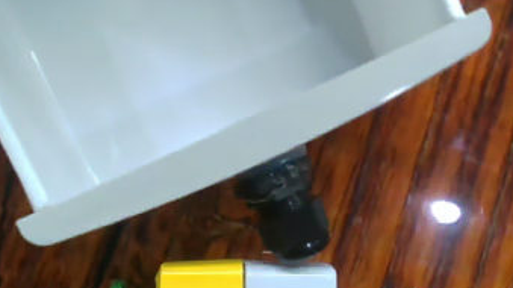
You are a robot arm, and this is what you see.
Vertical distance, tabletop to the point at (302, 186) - 8.1 centimeters
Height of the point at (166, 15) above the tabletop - 0.0 centimeters
